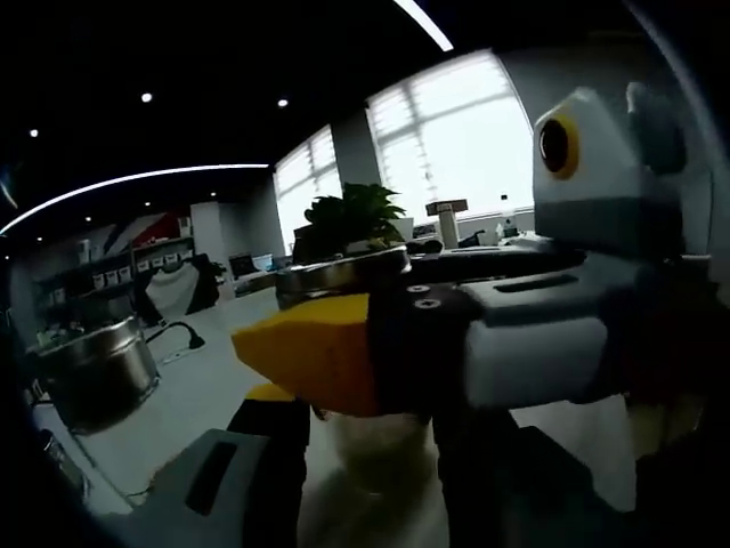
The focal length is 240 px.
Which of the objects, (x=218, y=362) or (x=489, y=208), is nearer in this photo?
(x=218, y=362)

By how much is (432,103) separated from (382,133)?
0.71m

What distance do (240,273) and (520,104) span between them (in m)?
3.74

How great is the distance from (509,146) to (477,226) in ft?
2.82

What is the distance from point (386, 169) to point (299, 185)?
1.70 metres

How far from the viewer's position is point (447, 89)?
1.90 m

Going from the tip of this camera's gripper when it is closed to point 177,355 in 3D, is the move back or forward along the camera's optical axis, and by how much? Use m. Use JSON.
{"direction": "forward", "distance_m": 0.201}

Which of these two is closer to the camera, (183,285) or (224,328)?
(224,328)

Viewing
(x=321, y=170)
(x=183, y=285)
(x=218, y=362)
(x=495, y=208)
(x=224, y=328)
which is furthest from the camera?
(x=321, y=170)

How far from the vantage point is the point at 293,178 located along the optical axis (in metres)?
3.67

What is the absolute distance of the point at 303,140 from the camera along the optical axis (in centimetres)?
322.3

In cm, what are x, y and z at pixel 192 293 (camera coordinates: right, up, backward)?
(-83.4, -9.8, -87.2)

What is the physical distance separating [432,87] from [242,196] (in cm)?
463.7

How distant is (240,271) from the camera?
9.433 feet

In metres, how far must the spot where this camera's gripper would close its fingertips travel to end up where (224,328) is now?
0.53

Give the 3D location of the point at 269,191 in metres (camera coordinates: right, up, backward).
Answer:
(-1.988, 1.556, -4.116)

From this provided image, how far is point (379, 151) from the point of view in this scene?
8.480ft

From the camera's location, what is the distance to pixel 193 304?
2.818ft

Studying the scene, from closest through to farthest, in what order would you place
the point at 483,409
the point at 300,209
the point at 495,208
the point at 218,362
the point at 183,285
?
1. the point at 483,409
2. the point at 218,362
3. the point at 183,285
4. the point at 495,208
5. the point at 300,209

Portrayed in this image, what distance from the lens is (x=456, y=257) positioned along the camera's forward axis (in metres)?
0.11

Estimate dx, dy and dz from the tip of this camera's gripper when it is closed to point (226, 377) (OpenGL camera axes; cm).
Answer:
(-18.8, -8.5, -12.3)

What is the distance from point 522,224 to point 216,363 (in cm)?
230.8

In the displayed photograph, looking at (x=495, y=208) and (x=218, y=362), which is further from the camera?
(x=495, y=208)

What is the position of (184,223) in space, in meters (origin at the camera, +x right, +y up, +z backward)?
(-3.778, 0.985, -3.623)

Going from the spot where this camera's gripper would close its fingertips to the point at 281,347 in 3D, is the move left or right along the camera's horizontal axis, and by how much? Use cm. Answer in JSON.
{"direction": "left", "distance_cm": 2.0}

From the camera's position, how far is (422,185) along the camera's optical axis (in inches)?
94.72

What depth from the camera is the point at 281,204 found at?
4.05 metres
